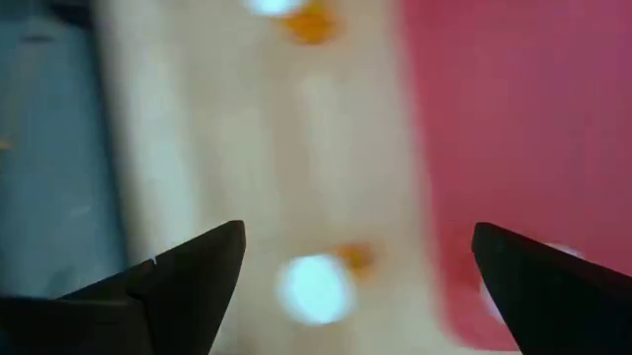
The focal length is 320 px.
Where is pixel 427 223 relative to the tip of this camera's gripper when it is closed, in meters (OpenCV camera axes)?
(0.073, 0.014, 0.136)

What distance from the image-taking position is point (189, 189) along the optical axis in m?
0.34

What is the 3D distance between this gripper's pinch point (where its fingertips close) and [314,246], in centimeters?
17.8

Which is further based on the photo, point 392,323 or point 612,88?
point 392,323

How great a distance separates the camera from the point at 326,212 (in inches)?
10.97

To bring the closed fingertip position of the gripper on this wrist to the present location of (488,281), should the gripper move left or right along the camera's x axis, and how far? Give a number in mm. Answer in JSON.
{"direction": "right", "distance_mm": 40}

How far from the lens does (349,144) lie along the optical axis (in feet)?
0.89

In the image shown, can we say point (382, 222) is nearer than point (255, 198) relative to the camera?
Yes

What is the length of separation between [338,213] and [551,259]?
204mm

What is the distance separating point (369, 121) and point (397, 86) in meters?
0.04

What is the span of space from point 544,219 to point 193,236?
31.4 centimetres

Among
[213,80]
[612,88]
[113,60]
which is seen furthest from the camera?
[113,60]

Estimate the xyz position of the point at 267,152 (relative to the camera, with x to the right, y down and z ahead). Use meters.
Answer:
(-0.049, -0.027, 0.304)

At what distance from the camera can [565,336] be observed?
6.8 cm

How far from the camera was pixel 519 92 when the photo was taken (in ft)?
0.73

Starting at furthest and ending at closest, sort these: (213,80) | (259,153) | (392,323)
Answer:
(213,80) → (259,153) → (392,323)

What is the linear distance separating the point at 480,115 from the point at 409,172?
0.07 meters

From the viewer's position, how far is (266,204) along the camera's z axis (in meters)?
0.30

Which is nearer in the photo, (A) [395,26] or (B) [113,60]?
(A) [395,26]

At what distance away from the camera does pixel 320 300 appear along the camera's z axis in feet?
0.68

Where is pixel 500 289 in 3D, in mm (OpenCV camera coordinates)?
(51, 31, 89)

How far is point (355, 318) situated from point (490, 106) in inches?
7.75

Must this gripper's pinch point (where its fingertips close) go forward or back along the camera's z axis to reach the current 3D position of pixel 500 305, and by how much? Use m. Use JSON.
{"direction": "back", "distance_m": 0.020}

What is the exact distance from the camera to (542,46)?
0.22 meters

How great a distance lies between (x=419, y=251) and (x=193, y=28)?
0.33 meters

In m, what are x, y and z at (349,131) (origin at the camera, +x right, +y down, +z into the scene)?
(0.026, -0.042, 0.272)

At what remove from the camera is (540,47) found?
0.716 ft
